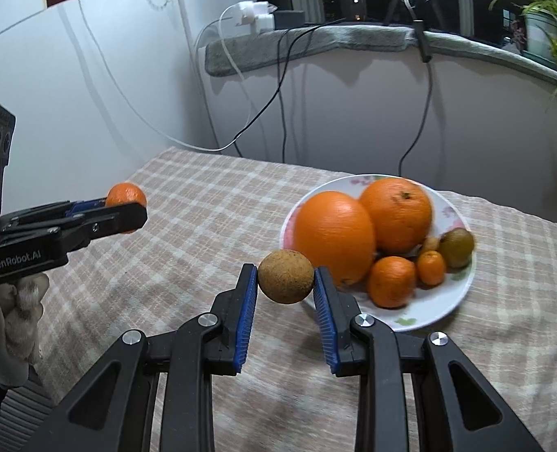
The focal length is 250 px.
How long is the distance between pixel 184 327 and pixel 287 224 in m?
0.167

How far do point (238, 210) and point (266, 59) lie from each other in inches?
12.36

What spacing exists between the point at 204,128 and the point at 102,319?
521 millimetres

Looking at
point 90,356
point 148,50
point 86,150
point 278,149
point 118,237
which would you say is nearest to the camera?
point 90,356

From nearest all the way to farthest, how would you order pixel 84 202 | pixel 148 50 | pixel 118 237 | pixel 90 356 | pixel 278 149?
1. pixel 84 202
2. pixel 90 356
3. pixel 118 237
4. pixel 148 50
5. pixel 278 149

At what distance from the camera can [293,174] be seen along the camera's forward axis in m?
0.348

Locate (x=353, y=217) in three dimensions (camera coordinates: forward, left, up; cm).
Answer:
(17.0, -5.2, 0.5)

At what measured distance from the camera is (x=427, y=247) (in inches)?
7.32

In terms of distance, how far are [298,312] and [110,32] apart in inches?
21.41

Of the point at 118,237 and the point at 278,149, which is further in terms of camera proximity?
the point at 278,149

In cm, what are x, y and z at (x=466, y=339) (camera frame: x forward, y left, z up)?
(14.8, -15.3, -9.7)

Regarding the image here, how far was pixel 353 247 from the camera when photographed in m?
0.164

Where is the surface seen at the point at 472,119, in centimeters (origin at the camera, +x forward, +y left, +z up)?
(29.9, -32.4, 17.2)

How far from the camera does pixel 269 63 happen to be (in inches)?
16.12

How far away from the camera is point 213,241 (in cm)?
27.7

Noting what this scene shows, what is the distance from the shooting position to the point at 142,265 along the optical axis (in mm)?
264

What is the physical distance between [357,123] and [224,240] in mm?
328

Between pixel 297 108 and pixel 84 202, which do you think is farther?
pixel 297 108

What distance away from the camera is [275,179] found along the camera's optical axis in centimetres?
34.5

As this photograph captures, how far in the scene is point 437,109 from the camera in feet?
1.068

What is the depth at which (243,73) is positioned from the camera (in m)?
0.456

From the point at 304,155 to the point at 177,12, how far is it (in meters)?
0.459

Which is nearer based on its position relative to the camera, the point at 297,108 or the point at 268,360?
the point at 268,360
